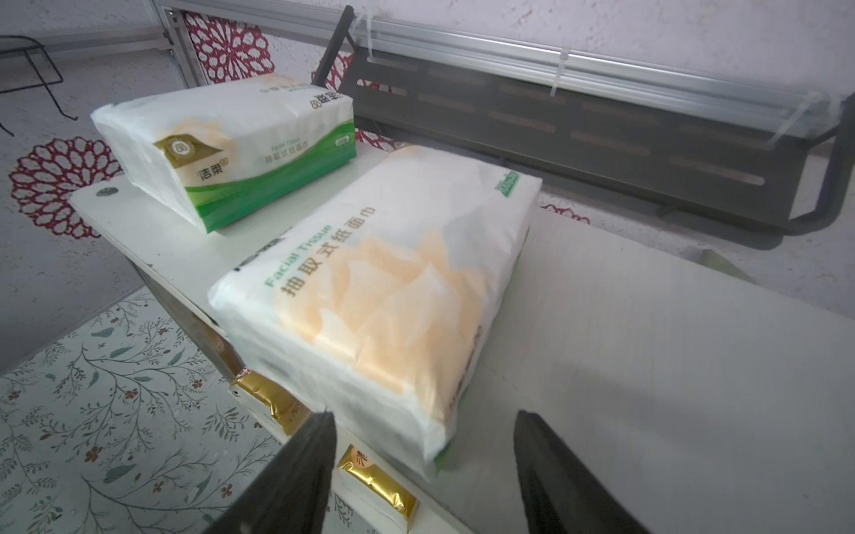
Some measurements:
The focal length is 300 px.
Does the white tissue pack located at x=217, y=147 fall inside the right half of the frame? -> No
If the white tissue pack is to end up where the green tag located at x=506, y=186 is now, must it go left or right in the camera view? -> Right
